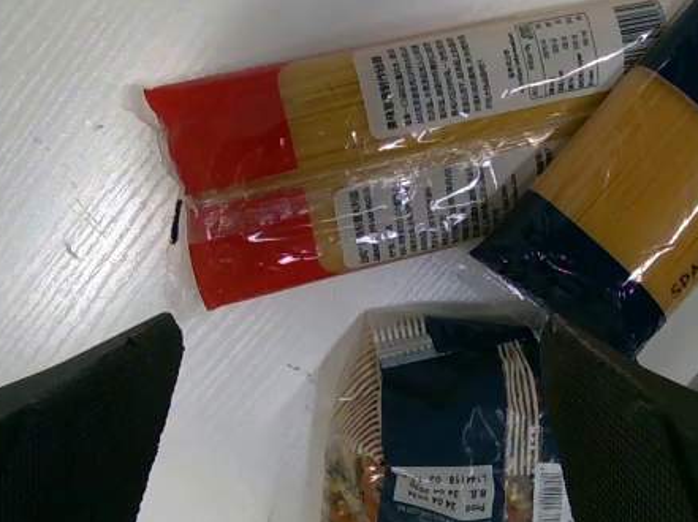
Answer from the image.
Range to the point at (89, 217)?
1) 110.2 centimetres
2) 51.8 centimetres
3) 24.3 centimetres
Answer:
3
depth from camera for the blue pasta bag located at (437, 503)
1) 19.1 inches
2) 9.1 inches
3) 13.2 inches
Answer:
2
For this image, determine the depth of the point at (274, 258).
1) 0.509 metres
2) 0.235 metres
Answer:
2
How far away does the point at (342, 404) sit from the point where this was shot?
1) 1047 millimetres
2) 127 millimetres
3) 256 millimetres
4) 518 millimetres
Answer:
3
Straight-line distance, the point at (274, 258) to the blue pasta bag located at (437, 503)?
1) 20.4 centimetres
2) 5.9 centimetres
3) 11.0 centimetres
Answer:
3
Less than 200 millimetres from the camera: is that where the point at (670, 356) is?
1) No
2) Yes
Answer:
1
